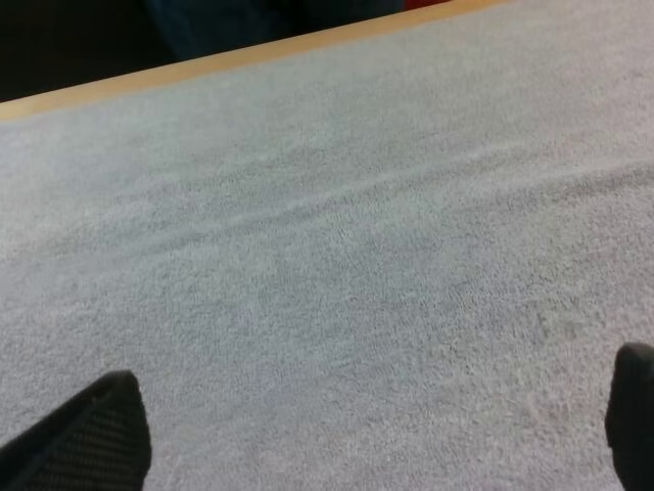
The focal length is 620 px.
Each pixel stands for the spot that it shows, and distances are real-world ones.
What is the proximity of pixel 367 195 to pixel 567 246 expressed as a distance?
14.6 centimetres

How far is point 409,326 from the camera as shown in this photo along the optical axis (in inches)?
14.68

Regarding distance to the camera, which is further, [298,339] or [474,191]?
[474,191]

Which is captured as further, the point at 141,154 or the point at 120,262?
the point at 141,154

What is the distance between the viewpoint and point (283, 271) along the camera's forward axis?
41.8 centimetres

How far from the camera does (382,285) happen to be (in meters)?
0.399

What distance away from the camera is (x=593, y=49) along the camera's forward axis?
59.1cm

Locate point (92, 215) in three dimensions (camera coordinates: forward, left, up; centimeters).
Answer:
(48.8, 19.2, 3.2)

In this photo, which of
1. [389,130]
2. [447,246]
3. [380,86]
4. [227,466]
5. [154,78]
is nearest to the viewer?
[227,466]

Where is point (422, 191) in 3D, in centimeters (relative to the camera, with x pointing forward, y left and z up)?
(46.3, -6.2, 4.8)

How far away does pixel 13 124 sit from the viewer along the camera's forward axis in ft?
1.983

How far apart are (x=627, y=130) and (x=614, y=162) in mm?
47

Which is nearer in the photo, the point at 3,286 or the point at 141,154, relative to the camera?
the point at 3,286

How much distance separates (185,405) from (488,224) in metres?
0.231

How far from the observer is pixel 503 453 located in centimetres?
31.0

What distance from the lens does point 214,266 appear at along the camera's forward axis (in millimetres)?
430

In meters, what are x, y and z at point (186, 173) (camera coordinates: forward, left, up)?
(0.514, 0.126, 0.069)

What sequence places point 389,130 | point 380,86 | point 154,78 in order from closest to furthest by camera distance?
point 389,130, point 380,86, point 154,78

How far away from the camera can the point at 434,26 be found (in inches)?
25.66

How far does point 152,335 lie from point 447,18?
0.464 metres

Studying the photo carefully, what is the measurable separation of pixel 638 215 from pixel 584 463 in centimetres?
19.6

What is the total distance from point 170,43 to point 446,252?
49.5 centimetres

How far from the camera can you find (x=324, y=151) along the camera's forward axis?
514 millimetres
